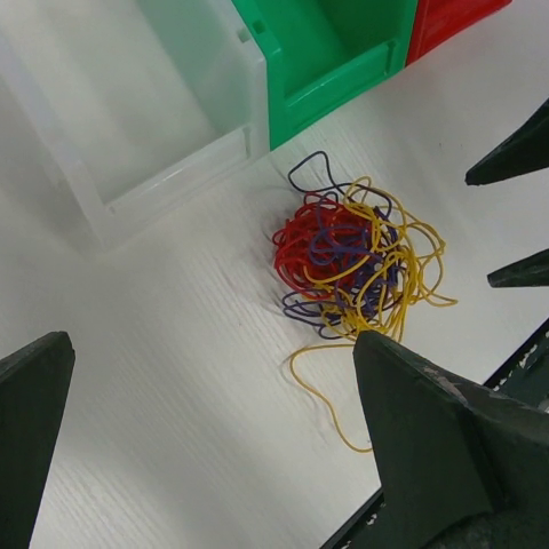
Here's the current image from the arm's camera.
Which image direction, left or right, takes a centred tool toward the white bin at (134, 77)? left
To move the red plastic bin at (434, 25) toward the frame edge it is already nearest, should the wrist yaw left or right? left
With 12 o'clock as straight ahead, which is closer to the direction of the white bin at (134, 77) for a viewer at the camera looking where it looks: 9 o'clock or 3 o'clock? 9 o'clock
